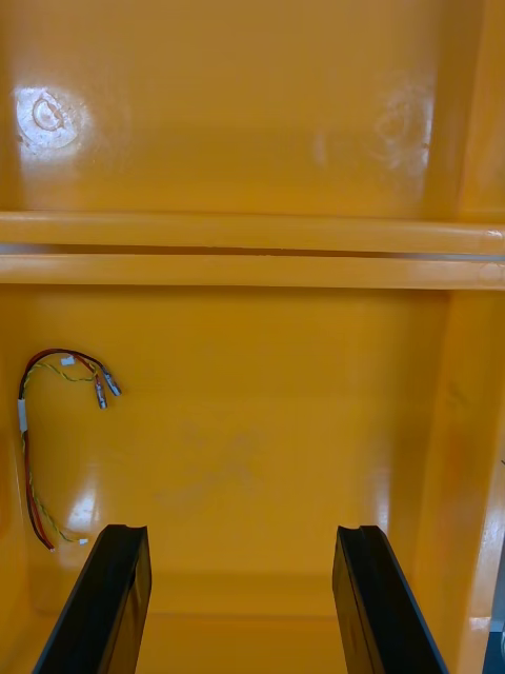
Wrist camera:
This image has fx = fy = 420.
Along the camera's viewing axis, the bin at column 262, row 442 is 0.30 metres out.
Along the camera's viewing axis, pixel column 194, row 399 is 0.29 metres out.
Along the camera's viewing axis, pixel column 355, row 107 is 0.25 metres out.
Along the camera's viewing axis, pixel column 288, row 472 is 0.30 metres out.
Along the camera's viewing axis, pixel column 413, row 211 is 0.26 metres out.
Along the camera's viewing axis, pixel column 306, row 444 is 0.30 metres out.
